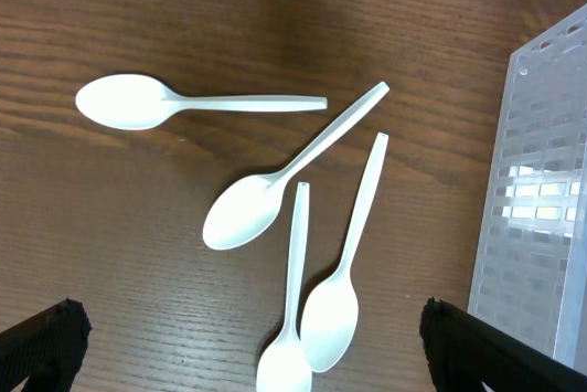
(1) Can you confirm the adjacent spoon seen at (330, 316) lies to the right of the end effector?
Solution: Yes
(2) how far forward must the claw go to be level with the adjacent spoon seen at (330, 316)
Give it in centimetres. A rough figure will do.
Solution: 11 centimetres
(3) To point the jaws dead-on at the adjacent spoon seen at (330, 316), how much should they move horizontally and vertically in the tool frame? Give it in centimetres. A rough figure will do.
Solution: Right: 6 centimetres, down: 11 centimetres
